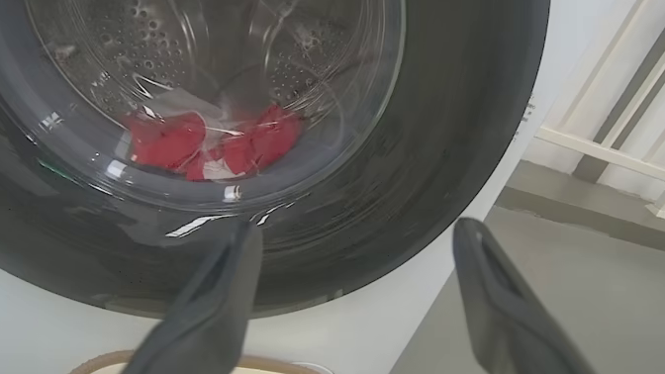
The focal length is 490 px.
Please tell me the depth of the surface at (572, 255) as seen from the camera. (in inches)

About 53.0 in

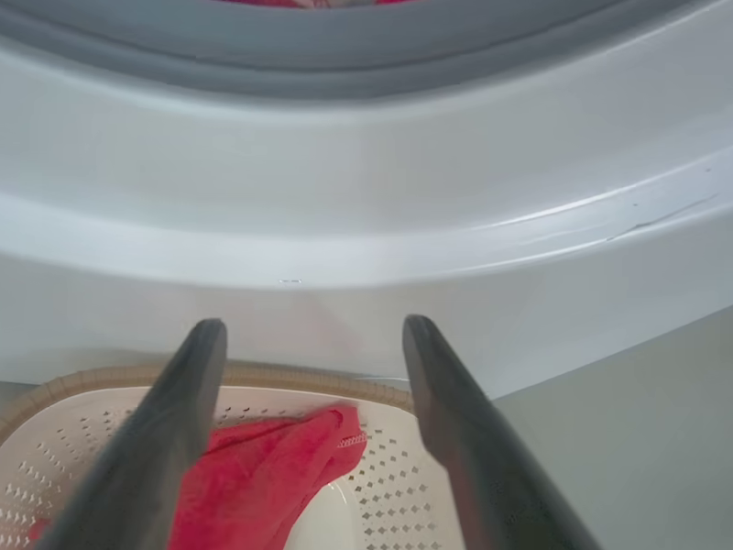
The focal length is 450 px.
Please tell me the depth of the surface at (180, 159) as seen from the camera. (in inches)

About 6.3 in

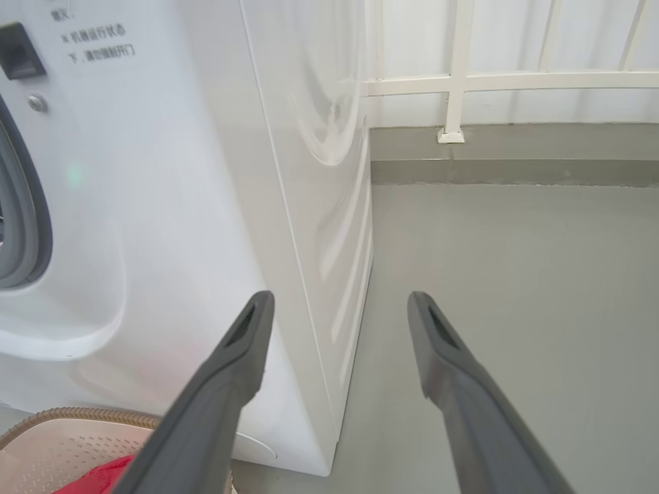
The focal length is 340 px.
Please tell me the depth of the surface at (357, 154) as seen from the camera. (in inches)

About 18.6 in

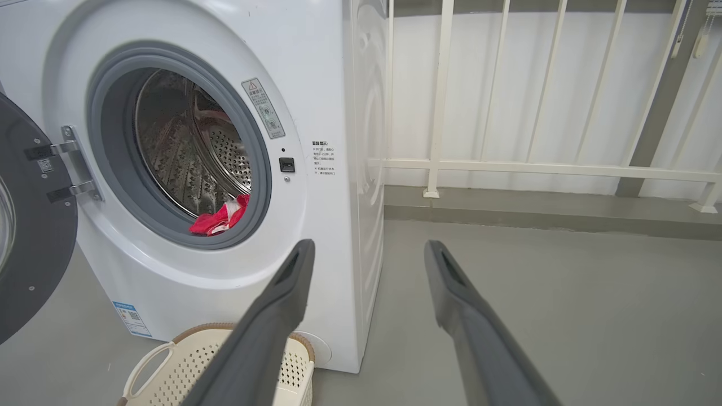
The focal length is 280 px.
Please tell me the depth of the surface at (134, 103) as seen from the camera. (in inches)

About 19.8 in

